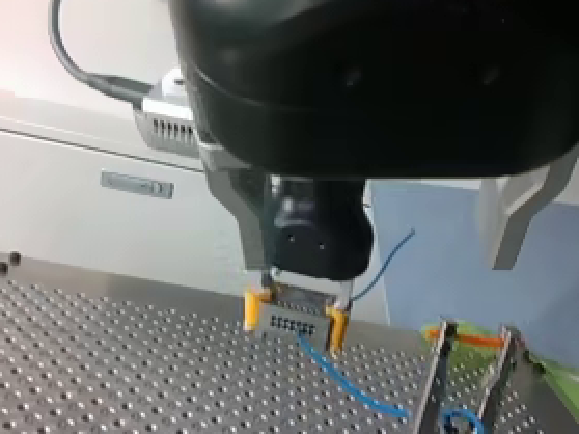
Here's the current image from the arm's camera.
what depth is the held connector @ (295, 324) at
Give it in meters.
0.369

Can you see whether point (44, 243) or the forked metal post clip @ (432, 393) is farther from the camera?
point (44, 243)

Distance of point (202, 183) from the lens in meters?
1.084

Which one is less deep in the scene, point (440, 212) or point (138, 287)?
point (138, 287)

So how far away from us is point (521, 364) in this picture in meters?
0.633

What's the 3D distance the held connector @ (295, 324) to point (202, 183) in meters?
0.740

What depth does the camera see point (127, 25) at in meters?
1.182

